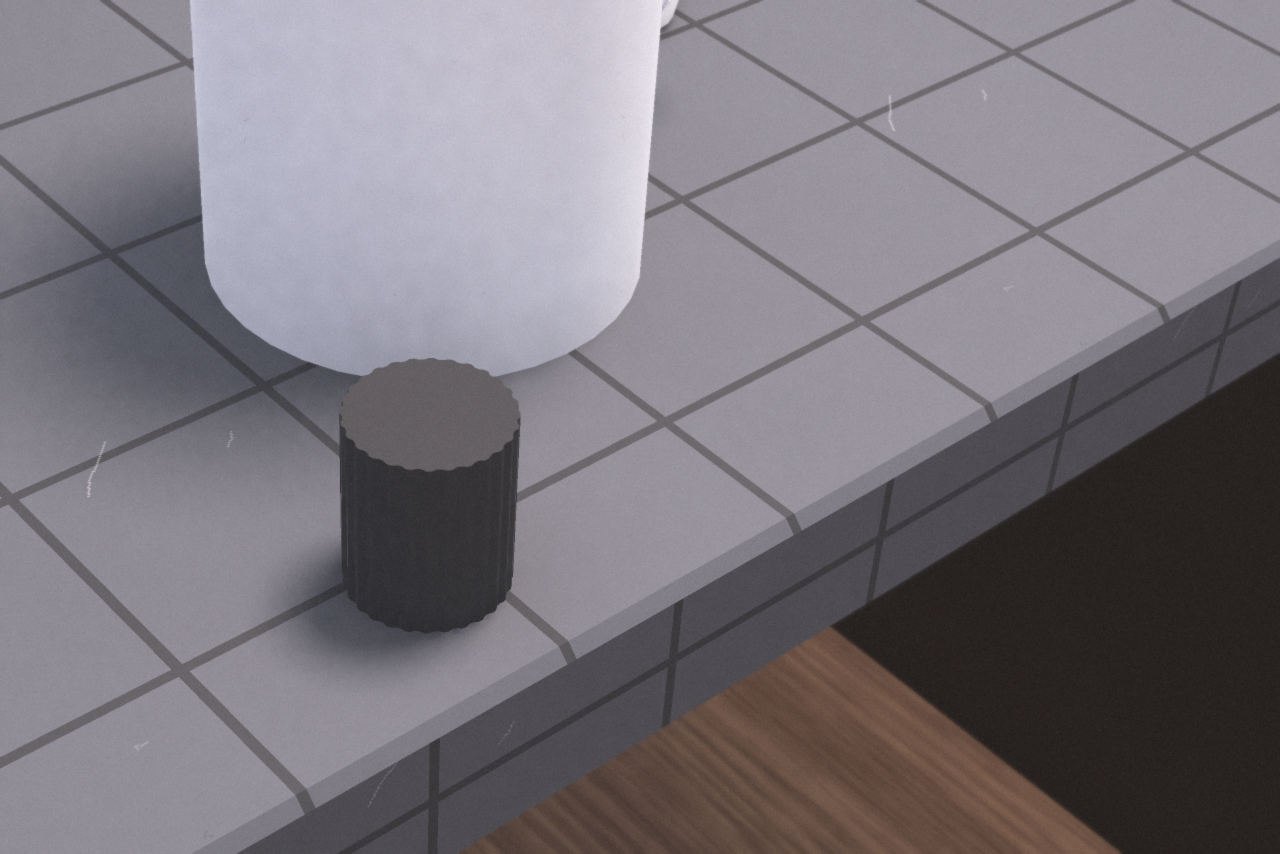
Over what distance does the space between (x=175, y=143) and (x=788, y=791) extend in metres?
0.873

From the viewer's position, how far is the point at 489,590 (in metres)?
0.331

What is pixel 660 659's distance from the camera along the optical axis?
13.64 inches

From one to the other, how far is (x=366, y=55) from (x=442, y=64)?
0.011 m

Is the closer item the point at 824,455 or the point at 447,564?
the point at 447,564

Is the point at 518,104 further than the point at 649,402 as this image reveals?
No

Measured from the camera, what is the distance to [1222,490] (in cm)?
107.5

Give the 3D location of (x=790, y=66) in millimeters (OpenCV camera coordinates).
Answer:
(29, -70, 458)

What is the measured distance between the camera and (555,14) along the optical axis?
0.339 meters

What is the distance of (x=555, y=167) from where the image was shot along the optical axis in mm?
356

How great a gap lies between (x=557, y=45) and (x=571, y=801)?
922 millimetres

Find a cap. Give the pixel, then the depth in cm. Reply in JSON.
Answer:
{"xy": [428, 493], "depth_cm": 31.4}

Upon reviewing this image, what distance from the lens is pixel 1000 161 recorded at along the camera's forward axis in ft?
1.431

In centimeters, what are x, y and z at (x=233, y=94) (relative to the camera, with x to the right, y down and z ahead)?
(-6.1, -5.0, 35.4)

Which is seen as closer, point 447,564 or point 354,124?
point 447,564

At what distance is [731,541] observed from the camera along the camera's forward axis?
1.146ft

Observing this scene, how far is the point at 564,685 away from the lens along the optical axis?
33.2 cm

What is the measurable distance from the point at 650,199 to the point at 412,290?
0.229 feet
